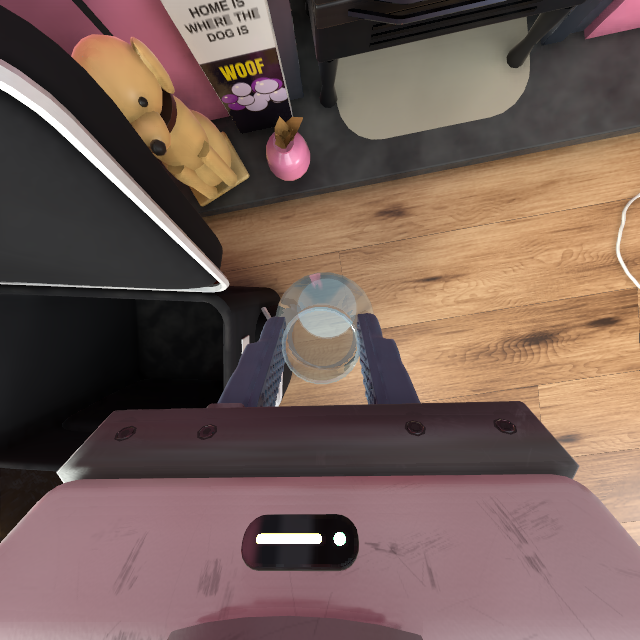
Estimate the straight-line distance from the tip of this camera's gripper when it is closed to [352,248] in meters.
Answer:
0.505

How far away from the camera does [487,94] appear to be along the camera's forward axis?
549 millimetres

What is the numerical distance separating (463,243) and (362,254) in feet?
0.726

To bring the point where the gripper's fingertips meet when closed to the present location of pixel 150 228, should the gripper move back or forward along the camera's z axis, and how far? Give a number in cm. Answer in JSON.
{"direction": "forward", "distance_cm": 2.6}

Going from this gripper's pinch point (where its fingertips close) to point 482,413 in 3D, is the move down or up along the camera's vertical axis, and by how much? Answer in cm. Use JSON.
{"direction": "down", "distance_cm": 1.7}

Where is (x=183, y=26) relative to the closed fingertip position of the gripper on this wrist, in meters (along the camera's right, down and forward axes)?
(-0.162, -0.352, 0.172)

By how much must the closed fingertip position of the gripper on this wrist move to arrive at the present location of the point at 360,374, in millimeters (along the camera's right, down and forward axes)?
(94, 123, 508)

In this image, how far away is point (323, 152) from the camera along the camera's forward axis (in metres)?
0.575

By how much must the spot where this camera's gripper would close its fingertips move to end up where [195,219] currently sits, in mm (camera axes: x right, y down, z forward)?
(-103, -89, 70)

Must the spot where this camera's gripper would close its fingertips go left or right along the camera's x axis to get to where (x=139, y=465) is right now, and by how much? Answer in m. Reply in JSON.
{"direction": "left", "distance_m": 0.041}

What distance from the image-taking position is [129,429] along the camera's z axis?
7.2cm

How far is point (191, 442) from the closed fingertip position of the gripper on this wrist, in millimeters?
104

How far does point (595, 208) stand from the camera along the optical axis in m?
0.605

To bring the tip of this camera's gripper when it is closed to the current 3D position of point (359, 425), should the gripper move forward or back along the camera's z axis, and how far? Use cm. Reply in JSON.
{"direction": "back", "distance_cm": 9.5}

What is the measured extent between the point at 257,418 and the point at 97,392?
25.67 inches

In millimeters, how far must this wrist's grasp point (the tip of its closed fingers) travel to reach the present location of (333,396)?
548

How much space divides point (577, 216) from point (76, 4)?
88.7cm

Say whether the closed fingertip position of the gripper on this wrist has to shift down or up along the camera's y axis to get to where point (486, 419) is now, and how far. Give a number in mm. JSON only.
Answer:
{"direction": "down", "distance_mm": 18}

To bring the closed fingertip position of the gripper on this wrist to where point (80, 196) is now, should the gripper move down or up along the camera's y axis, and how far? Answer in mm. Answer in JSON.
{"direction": "up", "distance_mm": 72}

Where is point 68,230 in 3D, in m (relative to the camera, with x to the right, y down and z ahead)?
(-0.166, -0.059, 0.188)
